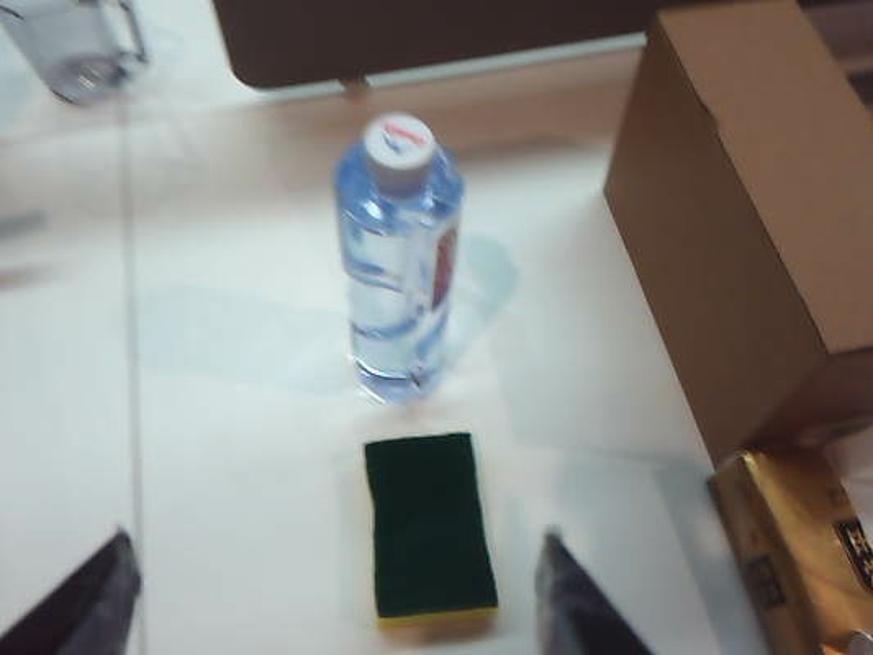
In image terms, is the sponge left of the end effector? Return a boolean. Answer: false
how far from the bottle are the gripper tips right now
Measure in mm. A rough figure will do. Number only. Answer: 271
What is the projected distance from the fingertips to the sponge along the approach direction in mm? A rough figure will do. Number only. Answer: 250
